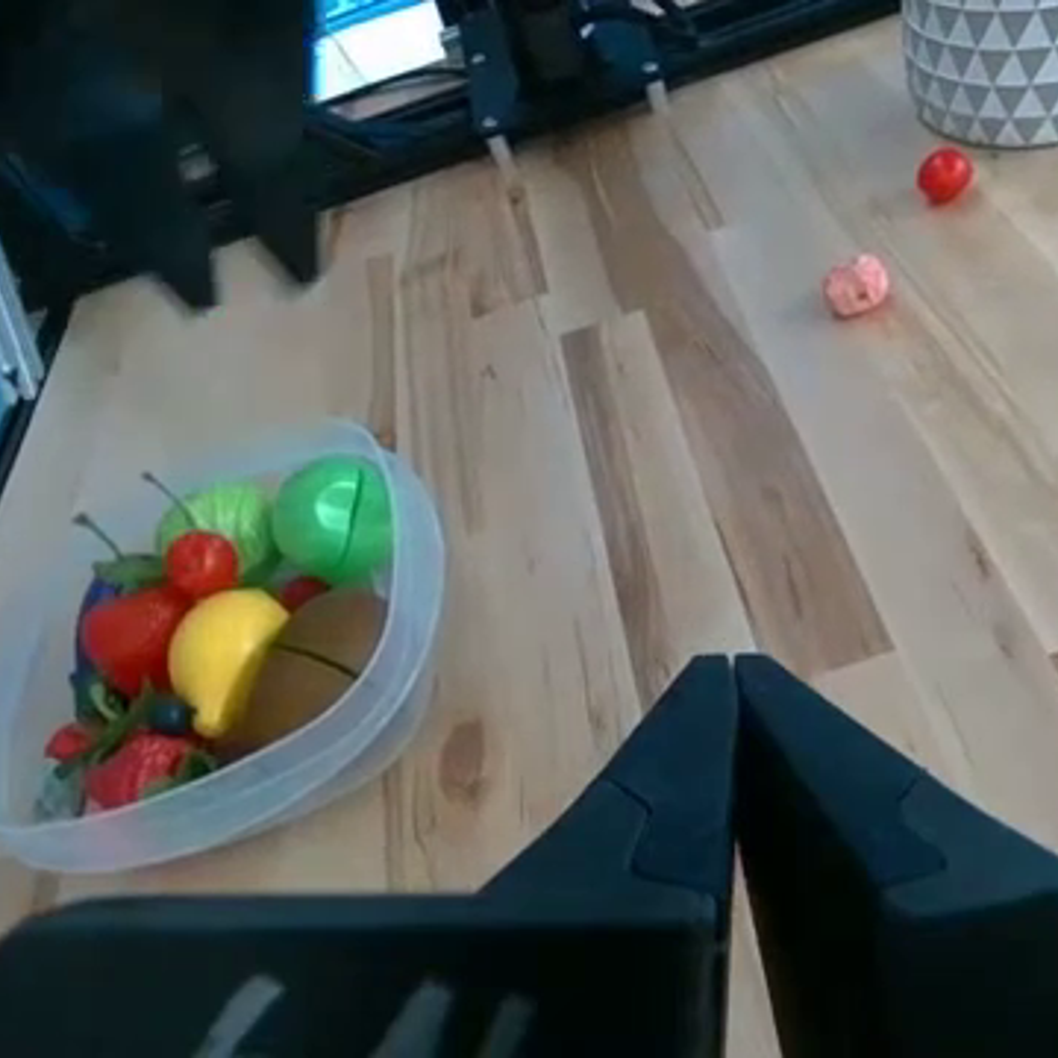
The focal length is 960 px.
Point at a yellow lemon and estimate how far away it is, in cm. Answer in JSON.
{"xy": [236, 618], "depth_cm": 33.4}
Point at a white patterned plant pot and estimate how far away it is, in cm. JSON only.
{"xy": [1033, 72], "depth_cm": 46.0}
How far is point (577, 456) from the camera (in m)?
0.424
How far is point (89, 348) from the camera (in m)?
0.598
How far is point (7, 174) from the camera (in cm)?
59.0
